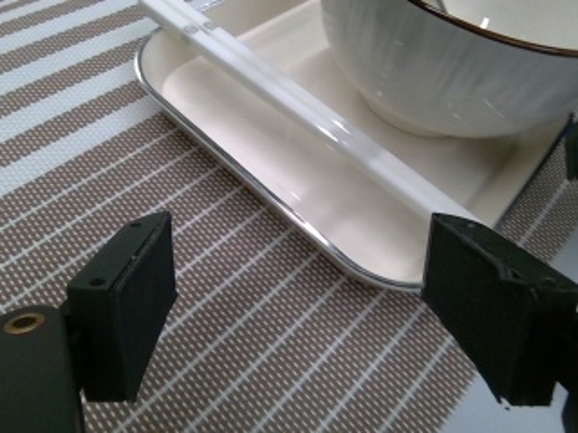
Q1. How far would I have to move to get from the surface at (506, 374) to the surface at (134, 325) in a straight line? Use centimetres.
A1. Roughly 6.5 cm.

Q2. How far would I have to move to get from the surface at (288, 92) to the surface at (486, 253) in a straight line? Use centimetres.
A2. Roughly 10.0 cm.

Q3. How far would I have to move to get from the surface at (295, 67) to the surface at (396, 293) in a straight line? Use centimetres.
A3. Roughly 11.5 cm.

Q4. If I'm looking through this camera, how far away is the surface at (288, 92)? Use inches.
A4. The surface at (288, 92) sits about 5.8 in away.

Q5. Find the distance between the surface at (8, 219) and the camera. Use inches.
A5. 5.0 in, roughly.

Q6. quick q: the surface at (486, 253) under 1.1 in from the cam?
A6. nope

